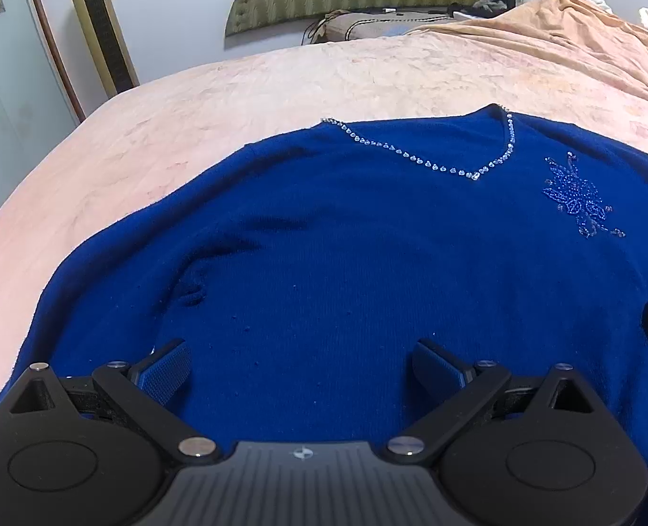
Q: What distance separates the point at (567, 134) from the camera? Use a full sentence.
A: The point at (567, 134) sits 28.1 cm from the camera.
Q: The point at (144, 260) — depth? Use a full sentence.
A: In this image, the depth of the point at (144, 260) is roughly 22.0 cm.
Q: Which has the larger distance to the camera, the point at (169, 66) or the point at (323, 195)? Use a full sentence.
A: Between the point at (169, 66) and the point at (323, 195), the one lying at greater depth is the point at (169, 66).
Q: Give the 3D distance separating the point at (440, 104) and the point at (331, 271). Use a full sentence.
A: The 3D distance between the point at (440, 104) and the point at (331, 271) comes to 27.3 cm.
